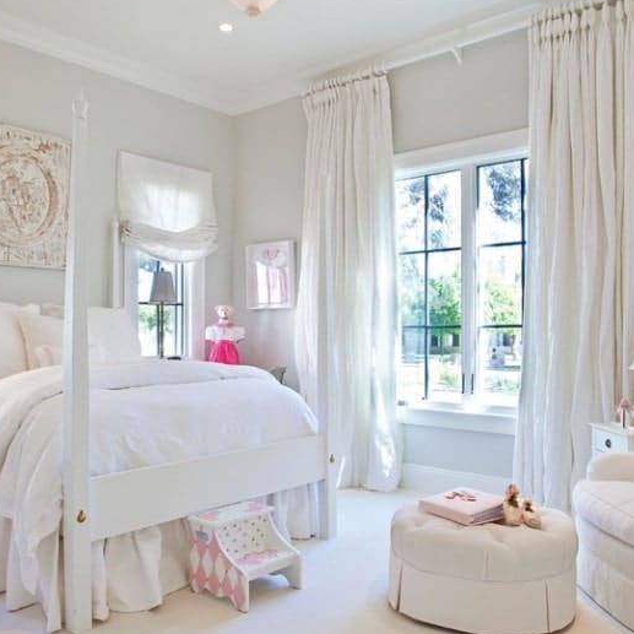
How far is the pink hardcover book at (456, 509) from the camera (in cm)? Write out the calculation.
Edges: (419, 506), (503, 506)
Real size: about 30.8 cm
Size in pixels = 503 - 419 = 84 px
Focal length: about 640 px
Depth = focal length * real size / size in pixels = 640 * 30.8 / 84 = 234.7 cm
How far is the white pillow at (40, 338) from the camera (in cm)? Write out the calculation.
Edges: (35, 314), (35, 368)
Real size: about 29.5 cm
Size in pixels = 368 - 314 = 54 px
Depth = focal length * real size / size in pixels = 640 * 29.5 / 54 = 349.6 cm
